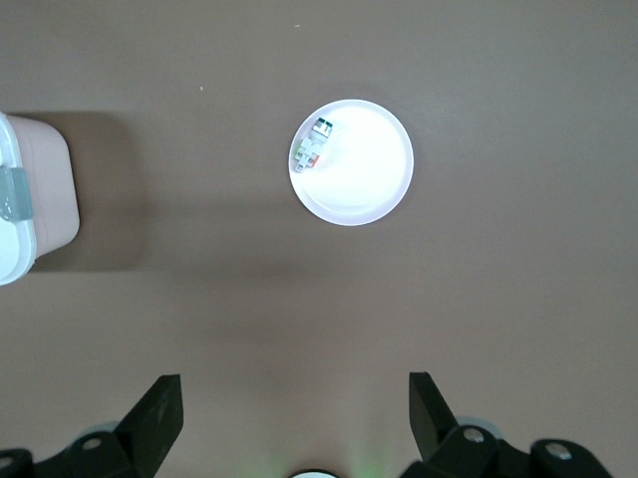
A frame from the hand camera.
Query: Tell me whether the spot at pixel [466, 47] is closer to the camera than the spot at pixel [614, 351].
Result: Yep.
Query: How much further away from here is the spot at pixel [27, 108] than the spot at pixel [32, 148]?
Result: 86 millimetres.
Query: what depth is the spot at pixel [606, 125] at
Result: 562 millimetres.
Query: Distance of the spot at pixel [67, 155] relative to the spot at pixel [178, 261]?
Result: 235 millimetres.
